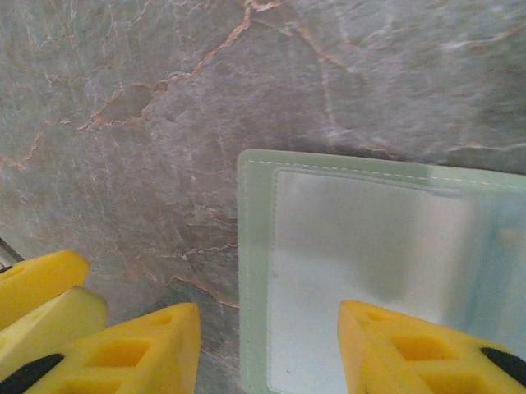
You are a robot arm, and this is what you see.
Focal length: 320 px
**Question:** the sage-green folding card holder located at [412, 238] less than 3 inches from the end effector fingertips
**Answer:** Yes

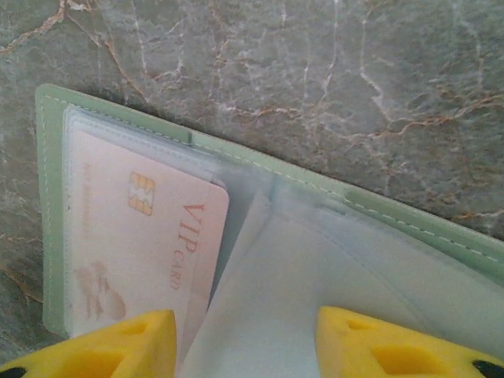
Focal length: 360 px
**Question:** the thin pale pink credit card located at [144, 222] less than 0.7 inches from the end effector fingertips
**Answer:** No

